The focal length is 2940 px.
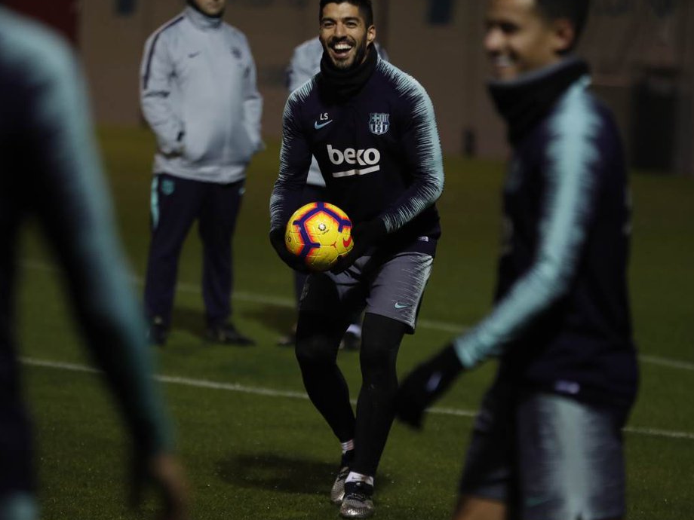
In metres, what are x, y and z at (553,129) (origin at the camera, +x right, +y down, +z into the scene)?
(0.51, -0.33, 7.32)

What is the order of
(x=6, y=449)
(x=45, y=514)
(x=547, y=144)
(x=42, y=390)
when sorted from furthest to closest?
(x=42, y=390) → (x=45, y=514) → (x=547, y=144) → (x=6, y=449)

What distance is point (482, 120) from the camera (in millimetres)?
60337

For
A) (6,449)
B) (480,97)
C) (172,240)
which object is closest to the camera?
(6,449)

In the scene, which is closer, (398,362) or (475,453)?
(475,453)

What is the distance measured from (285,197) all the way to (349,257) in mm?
1010

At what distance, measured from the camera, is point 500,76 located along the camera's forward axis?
7687 millimetres

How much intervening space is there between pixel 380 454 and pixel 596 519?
17.5 feet

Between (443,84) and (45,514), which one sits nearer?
(45,514)

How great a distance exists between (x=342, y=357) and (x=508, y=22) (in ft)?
42.7

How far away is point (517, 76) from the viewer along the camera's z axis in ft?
24.7

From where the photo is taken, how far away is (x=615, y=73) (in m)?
56.6

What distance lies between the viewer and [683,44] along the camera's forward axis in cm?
5561

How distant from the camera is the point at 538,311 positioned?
7.29m

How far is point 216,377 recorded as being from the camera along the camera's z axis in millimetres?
19087

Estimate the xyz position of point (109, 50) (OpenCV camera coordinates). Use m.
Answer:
(-5.72, -5.05, 70.61)

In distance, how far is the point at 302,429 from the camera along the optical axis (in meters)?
16.4

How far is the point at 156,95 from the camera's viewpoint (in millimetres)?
21200

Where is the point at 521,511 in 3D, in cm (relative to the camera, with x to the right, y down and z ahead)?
(46, 67, 781)

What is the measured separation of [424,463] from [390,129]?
2496mm

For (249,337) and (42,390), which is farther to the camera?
(249,337)

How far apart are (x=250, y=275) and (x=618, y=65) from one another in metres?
29.0

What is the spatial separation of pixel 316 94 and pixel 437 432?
360 centimetres
